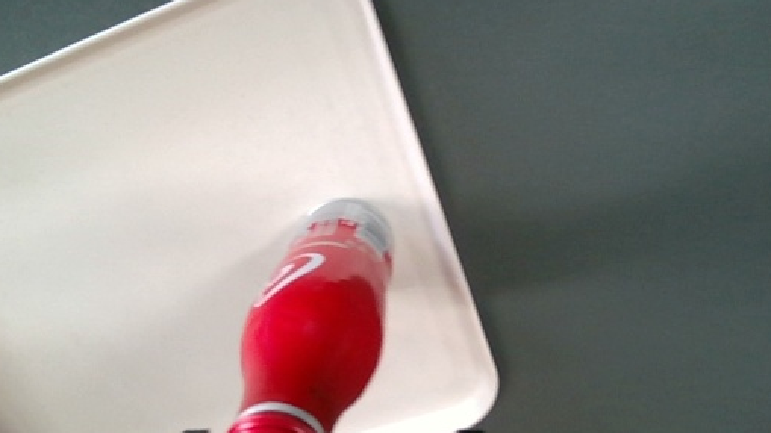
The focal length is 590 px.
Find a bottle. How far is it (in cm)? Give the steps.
Location: (318, 345)
Endpoints: (240, 353), (367, 385)
Size in the image = sqrt((367 - 240)^2 + (385 - 353)^2) = 131 px
Physical size ≈ 4.1 cm
Depth = focal length * physical size / size in the image = 590 * 4.1 / 131 = 18.5 cm
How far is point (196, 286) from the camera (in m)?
0.330
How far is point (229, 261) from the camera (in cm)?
32.4
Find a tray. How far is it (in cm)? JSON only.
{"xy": [99, 221], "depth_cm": 32.1}
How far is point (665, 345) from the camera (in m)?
0.324
